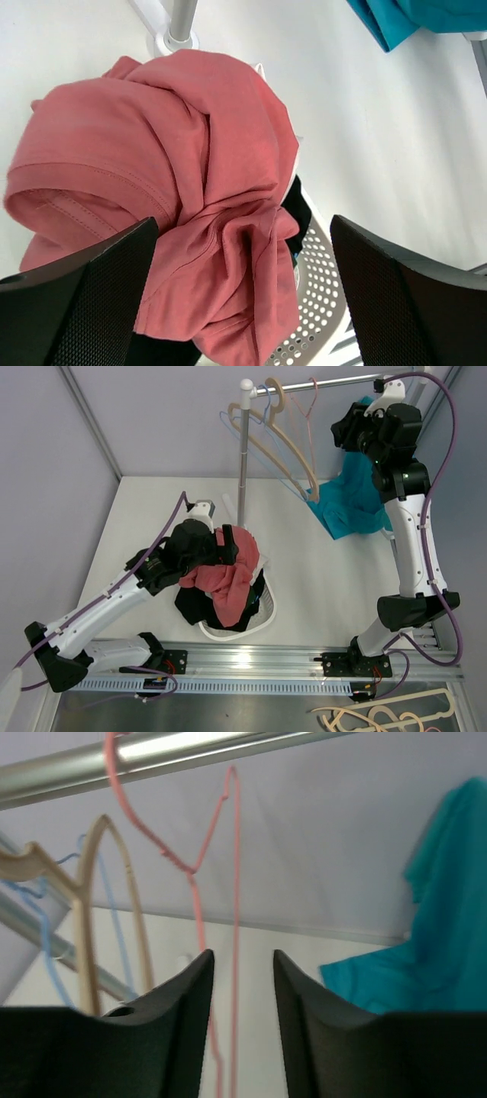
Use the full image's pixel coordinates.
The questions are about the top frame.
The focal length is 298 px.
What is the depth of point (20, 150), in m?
0.19
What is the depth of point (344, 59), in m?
0.48
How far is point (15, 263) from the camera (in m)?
0.32
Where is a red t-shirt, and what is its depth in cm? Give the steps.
Position in the image: (175, 152)
Endpoints: (5, 208), (281, 208)
Size in pixels = 281 - 5 = 276 px
Actual size ≈ 19.0 cm
Depth = focal length · actual size / size in pixels = 298 · 19.0 / 276 = 20.5 cm
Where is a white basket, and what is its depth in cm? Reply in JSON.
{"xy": [323, 305], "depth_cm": 36.4}
